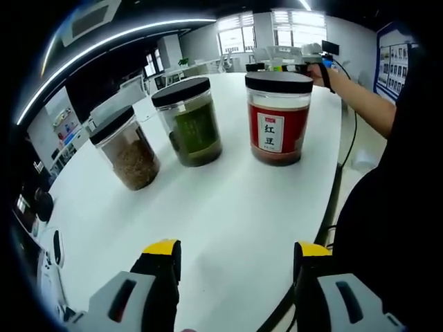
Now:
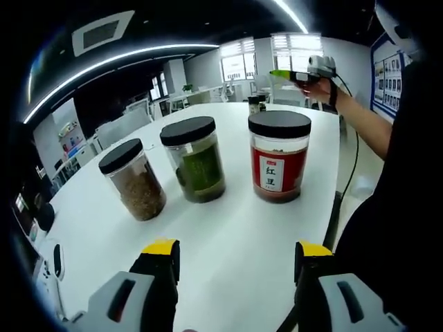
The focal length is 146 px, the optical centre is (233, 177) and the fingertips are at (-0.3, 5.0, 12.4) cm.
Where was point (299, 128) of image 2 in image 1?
[300, 84]
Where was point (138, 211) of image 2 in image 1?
[131, 180]
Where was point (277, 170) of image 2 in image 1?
[276, 128]
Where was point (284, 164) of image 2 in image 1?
[284, 121]
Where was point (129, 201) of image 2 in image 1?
[121, 170]
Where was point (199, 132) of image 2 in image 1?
[191, 90]
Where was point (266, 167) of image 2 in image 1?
[264, 125]
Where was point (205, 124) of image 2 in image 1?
[199, 83]
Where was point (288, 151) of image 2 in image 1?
[288, 108]
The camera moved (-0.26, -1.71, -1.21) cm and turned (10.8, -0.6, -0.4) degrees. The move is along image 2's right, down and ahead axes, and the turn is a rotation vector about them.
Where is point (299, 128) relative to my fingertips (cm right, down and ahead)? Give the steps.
Same point in image 1: (300, 84)
Lens distortion: too large to triangulate
Depth by eye ~ 14.0 cm
Right of the camera ~ 7.1 cm
Down from the camera ~ -5.3 cm
Offset = (right, down, depth) - fingertips = (7.1, -5.3, 14.0) - (-0.3, 5.0, 12.4) = (7.4, -10.3, 1.6) cm
If I closed now, would that point be between the fingertips? no
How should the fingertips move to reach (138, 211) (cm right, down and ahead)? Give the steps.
Same point in image 1: (131, 180)
Lens distortion: too large to triangulate
Depth by eye ~ 19.9 cm
Right of the camera ~ -15.6 cm
Down from the camera ~ 5.7 cm
Offset = (right, down, depth) - fingertips = (-15.6, 5.7, 19.9) - (-0.3, 5.0, 12.4) = (-15.3, 0.7, 7.5) cm
If I closed now, would that point be between the fingertips? no
